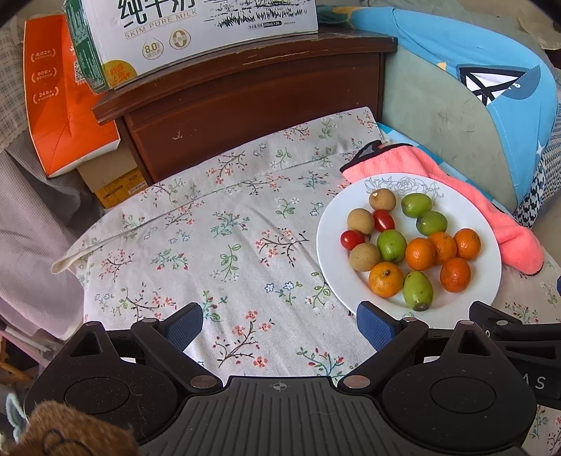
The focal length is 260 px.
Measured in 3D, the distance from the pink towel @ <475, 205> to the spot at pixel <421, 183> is 0.08 metres.
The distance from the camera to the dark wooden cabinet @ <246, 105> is 0.35 metres.
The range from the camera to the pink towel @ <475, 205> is 0.26 metres.
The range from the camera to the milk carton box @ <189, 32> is 0.27 metres.
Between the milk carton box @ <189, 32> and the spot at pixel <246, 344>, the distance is 0.41 metres.
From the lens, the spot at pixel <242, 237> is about 0.30 metres away.
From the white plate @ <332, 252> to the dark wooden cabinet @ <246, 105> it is 0.25 metres.
